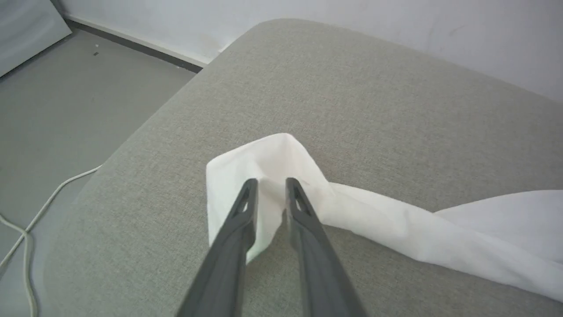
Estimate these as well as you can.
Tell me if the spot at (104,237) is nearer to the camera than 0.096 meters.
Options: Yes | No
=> No
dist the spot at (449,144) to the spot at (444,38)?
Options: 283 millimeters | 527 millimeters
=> 283 millimeters
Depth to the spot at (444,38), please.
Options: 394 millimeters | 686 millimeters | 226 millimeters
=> 394 millimeters
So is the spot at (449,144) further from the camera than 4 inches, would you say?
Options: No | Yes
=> Yes
